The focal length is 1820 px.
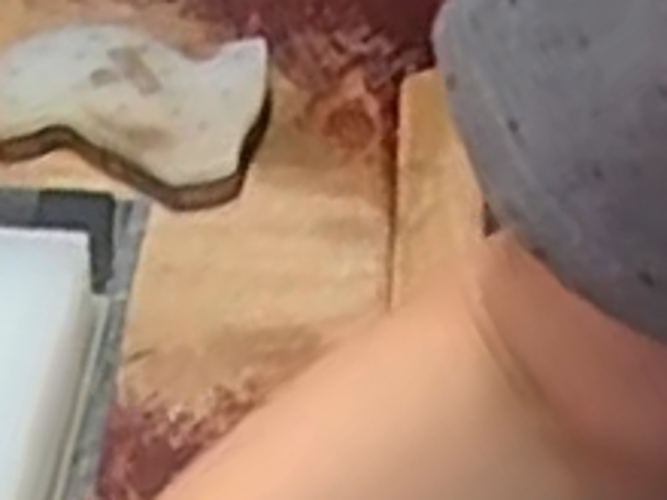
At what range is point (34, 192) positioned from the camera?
2.334 ft

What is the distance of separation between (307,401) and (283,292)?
25.5 cm

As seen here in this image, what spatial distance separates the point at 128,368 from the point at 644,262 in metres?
0.308

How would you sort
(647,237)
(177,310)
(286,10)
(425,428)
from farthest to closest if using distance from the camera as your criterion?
(286,10)
(177,310)
(425,428)
(647,237)

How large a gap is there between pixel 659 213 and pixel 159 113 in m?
0.397

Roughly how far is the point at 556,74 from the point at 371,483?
0.107 metres

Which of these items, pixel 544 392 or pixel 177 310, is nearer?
pixel 544 392

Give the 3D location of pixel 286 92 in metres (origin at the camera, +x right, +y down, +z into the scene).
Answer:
(-0.020, -0.068, 0.787)

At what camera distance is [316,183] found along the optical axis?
0.735 meters

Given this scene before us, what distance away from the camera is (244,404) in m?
0.631

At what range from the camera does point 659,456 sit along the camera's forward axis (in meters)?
0.418

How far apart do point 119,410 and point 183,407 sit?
22mm

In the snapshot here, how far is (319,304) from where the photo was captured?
674 millimetres

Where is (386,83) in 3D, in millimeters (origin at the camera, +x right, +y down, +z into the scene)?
(23, -72, 790)

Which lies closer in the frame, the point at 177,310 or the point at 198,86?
the point at 177,310

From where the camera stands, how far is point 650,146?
1.123 feet

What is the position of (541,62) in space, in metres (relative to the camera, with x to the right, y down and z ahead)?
(0.040, -0.037, 0.361)

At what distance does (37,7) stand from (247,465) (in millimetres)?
472

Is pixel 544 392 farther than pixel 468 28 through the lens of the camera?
Yes

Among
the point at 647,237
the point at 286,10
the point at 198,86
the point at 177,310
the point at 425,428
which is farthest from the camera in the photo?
the point at 286,10

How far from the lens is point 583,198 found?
14.17 inches

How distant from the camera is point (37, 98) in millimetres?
733

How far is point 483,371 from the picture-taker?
42.6cm
